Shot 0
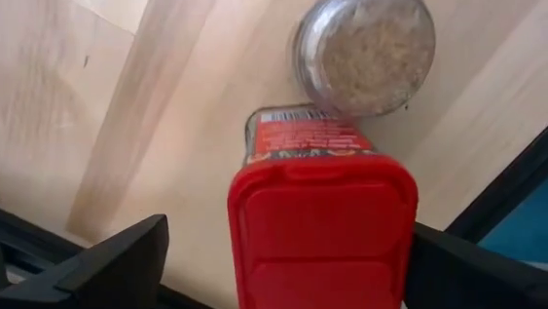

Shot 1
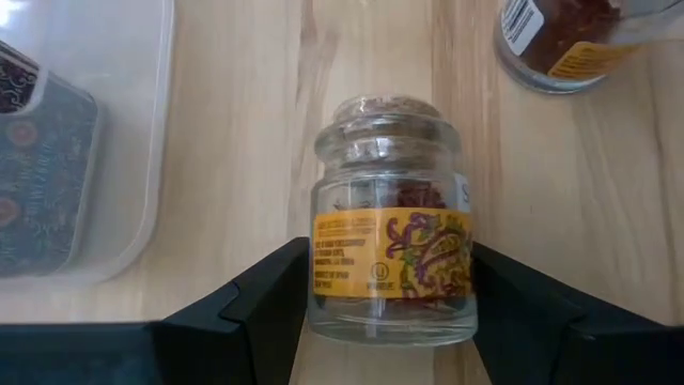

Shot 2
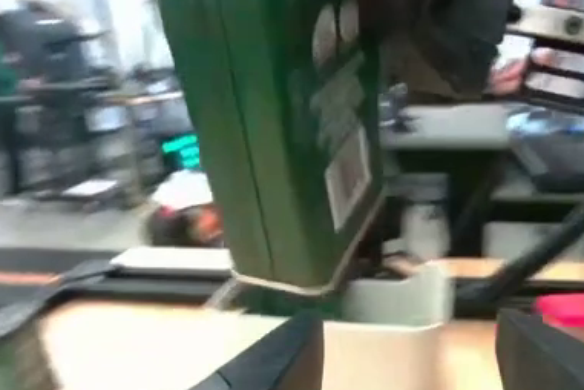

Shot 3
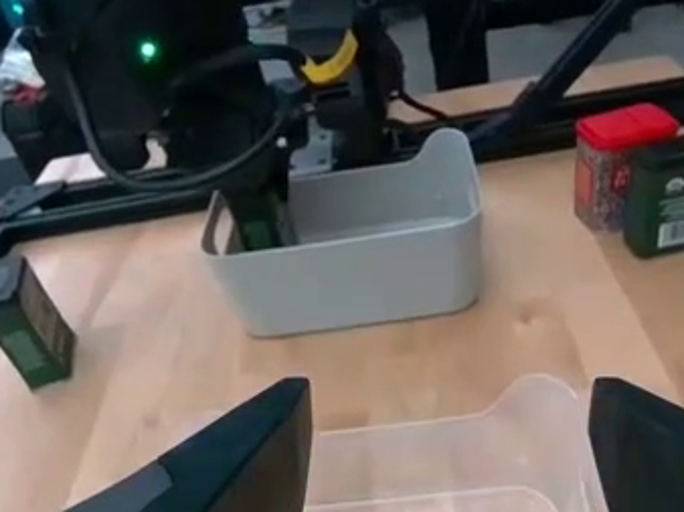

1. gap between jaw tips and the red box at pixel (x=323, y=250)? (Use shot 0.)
The gap is 3.3 centimeters.
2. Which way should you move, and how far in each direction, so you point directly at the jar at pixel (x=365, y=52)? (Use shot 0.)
Slide 2.4 centimeters right and 5.7 centimeters up.
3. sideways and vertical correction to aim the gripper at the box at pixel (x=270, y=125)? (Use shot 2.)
Approximately 3.0 centimeters left and 4.4 centimeters up.
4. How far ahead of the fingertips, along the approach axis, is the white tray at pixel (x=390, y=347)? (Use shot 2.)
I'd say 23.0 centimeters.
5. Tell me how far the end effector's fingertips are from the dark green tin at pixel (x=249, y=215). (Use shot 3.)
Around 39.6 centimeters, I'd say.
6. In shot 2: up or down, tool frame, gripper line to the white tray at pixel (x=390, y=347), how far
Should be 13.9 centimeters down.
